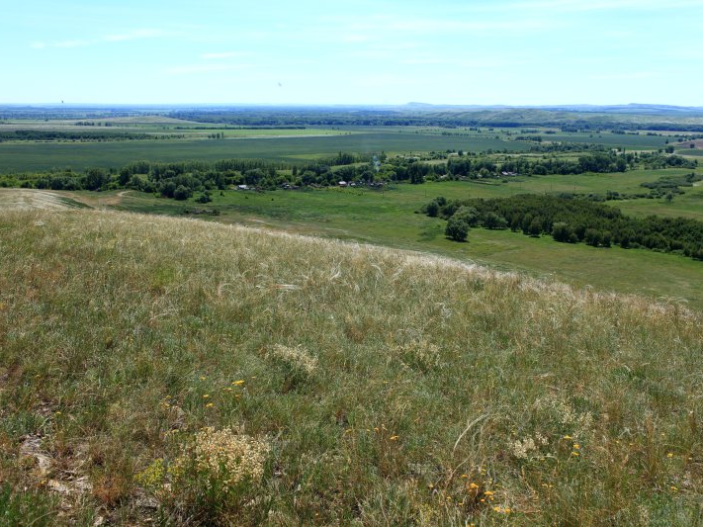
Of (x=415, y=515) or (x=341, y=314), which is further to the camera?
(x=341, y=314)

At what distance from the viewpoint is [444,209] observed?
79.1 m

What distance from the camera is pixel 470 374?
620 cm

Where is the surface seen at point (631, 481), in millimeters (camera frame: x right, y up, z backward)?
(2346, -1824, -4127)

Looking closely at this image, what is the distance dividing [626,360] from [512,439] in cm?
297

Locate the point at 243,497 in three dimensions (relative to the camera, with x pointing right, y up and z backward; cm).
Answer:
(-85, -184, -386)

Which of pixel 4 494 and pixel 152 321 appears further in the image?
pixel 152 321

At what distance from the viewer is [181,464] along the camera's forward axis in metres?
3.99

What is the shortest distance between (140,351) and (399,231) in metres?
61.0

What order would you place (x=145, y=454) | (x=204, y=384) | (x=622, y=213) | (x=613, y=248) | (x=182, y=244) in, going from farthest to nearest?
1. (x=622, y=213)
2. (x=613, y=248)
3. (x=182, y=244)
4. (x=204, y=384)
5. (x=145, y=454)

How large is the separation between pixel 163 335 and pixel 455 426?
394 centimetres

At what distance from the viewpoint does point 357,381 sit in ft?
19.3

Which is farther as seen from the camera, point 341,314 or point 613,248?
point 613,248

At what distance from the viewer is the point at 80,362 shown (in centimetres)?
563

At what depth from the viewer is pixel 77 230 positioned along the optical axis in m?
11.6

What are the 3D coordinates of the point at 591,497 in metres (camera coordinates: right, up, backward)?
(1.89, -1.84, -3.87)

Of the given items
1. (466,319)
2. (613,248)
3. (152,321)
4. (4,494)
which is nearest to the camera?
(4,494)

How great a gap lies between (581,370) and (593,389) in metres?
0.61

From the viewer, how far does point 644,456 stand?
14.7ft

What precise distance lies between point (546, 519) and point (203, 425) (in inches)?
124

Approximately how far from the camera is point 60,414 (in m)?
4.73

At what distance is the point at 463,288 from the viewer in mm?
10026

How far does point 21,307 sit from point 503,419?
21.0ft
